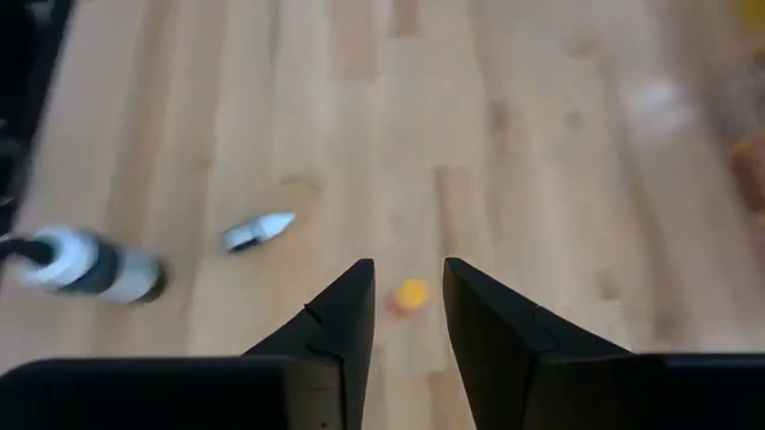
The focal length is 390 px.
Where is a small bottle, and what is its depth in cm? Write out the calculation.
Position in the image: (257, 232)
Edges: (223, 245), (294, 215)
Span in the image = sqrt((294 - 223)^2 + (245 - 215)^2) = 77 px
Real span ≈ 5.3 cm
Depth = focal length * real span / span in the image = 390 * 5.3 / 77 = 26.8 cm
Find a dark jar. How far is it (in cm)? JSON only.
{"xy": [96, 269], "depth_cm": 20.7}
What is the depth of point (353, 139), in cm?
32.6
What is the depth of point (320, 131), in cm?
32.7
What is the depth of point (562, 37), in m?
0.37
